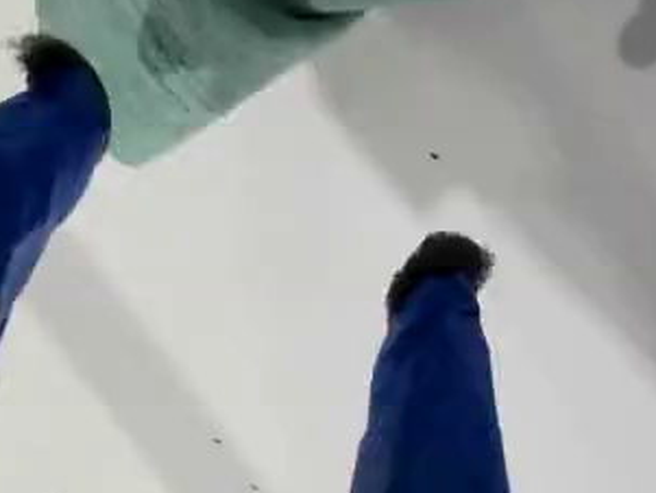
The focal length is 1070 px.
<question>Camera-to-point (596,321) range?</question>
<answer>roughly 16.8 centimetres</answer>
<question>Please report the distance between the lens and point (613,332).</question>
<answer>roughly 16.7 centimetres</answer>
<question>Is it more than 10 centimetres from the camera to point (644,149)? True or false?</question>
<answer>true</answer>
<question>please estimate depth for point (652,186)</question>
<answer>roughly 15.3 centimetres</answer>
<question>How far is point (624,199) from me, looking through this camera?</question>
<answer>roughly 15.6 centimetres</answer>
